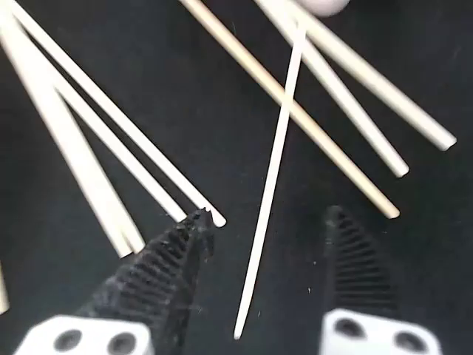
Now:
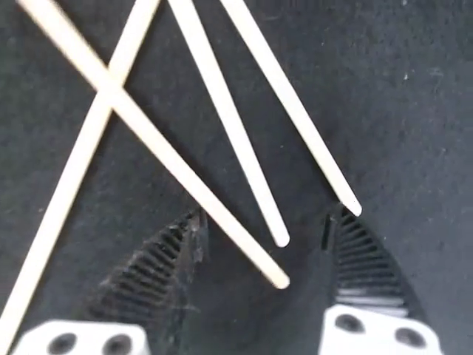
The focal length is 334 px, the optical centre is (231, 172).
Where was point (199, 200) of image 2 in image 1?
[333, 152]
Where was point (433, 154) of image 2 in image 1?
out of view
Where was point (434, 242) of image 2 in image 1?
out of view
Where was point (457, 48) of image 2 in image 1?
out of view
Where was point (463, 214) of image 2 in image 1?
out of view
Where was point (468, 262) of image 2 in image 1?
out of view
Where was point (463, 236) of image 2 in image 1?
out of view
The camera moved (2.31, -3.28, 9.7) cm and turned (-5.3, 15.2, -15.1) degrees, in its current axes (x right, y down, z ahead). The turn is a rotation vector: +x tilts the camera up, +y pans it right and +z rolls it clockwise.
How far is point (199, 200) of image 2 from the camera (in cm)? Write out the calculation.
In image 1: (333, 152)
Lens distortion: small
With the camera's turn undone = (333, 152) rotated by (5.3, -15.2, 15.1) degrees = (248, 137)
Shift in y = 137 - 200 = -63 px
Pixels from centre = 137 - 172 = -35 px
Depth = (focal length * move down - pixels from centre * move ahead) / shift = (334 * (-3.28) - (-35) * 9.7) / (-63) = (-1095.52 - (-339.5)) / (-63) = -756.02 / (-63) = 12.0 cm
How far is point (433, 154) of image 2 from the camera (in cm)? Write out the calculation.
In image 1: out of view, so can't triangulate
Depth ≈ 15.2 cm
